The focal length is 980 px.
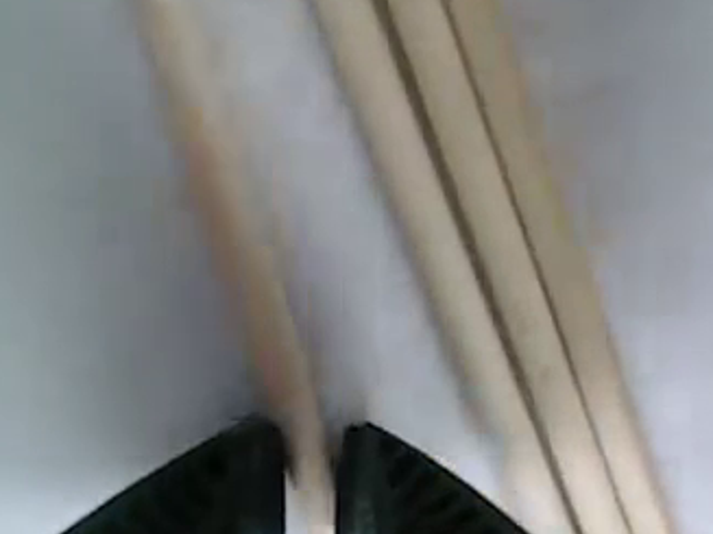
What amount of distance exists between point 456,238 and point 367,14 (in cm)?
3.1

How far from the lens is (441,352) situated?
13.4 cm

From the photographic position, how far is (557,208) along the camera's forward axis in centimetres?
12.9

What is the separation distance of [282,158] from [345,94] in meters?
0.011

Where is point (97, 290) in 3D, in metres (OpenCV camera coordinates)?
(-0.033, 0.003, 0.124)

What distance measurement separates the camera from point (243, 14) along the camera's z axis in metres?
0.118

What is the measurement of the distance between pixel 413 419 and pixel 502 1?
0.057 meters

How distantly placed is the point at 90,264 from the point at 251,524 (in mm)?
38

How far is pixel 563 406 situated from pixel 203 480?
0.052 metres

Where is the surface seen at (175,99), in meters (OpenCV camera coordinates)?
(-0.022, -0.020, 0.119)

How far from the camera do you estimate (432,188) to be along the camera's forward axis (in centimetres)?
12.6

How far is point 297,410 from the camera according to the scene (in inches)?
5.24

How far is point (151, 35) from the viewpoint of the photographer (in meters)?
0.117

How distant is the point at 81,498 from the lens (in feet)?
0.429

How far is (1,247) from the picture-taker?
0.395 feet

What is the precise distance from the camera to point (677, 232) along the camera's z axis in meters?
0.133

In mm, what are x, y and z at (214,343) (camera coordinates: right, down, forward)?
(-19, 10, 128)

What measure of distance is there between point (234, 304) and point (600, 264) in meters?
0.049
